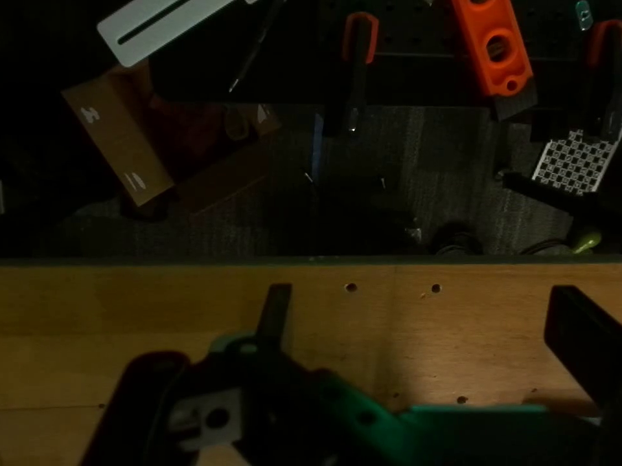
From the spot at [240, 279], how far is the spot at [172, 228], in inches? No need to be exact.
Approximately 39 in.
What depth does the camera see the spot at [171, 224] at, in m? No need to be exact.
Maybe 1.36 m.
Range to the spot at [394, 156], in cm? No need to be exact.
The spot at [394, 156] sits about 132 cm away.
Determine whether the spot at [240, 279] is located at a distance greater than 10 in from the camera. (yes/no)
Yes
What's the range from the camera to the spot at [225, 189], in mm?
Somewhere near 1095 mm.
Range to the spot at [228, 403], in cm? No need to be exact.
Roughly 10 cm from the viewpoint.
